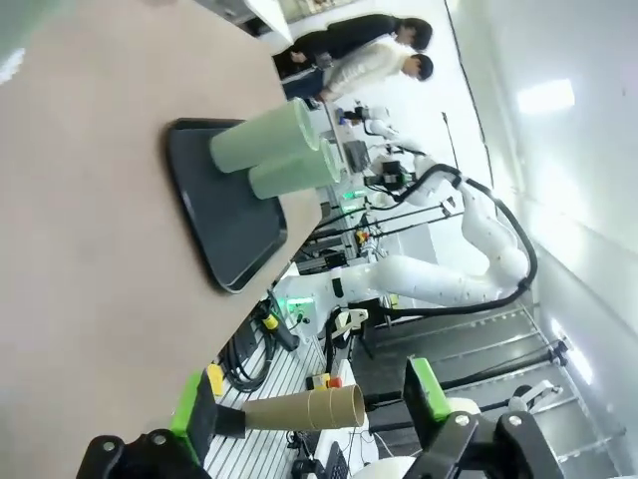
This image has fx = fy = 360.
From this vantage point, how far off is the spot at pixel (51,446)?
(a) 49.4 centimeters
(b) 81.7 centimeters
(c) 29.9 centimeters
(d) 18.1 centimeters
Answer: d
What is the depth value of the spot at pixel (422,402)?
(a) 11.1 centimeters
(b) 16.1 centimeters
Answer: a
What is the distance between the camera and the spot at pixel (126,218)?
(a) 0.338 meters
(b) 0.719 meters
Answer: a
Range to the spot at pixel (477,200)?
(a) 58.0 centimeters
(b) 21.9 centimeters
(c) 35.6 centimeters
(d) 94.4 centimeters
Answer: d
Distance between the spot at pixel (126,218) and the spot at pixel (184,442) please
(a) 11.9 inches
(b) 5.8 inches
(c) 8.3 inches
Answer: a
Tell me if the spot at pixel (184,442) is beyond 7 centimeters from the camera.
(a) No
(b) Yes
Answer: b
